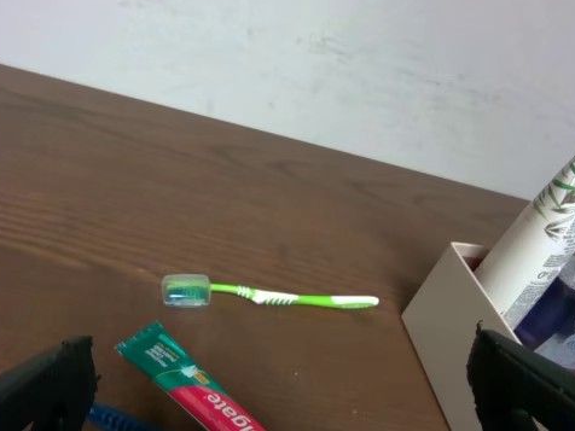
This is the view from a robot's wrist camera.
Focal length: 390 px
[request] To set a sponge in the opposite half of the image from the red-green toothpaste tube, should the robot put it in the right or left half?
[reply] right
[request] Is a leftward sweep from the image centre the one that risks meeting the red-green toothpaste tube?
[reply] yes
